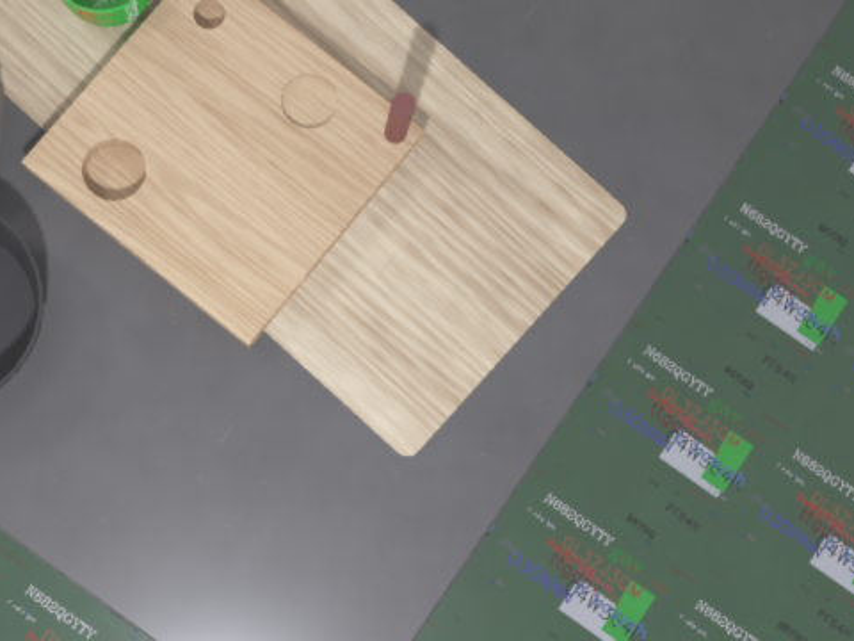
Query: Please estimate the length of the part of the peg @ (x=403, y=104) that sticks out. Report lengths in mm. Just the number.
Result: 59
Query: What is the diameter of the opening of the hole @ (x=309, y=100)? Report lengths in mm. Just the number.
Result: 35
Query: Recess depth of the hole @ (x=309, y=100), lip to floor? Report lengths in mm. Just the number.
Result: 4
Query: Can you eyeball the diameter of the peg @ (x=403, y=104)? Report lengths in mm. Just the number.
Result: 14
